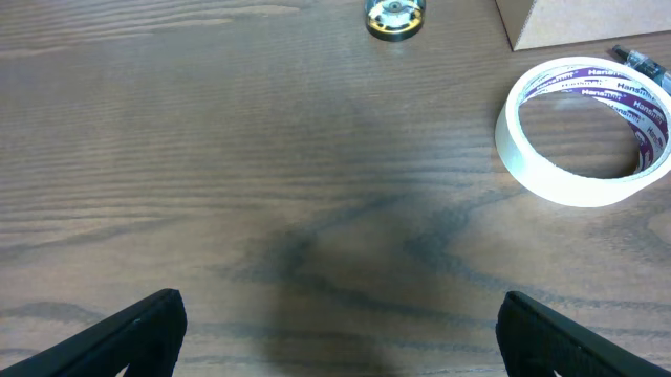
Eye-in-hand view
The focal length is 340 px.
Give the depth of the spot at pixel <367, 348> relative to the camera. 181 mm
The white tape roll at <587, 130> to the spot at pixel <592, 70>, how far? 36 mm
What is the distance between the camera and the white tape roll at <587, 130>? 212 mm
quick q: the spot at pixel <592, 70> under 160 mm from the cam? No
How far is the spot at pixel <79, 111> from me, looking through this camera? 278 mm
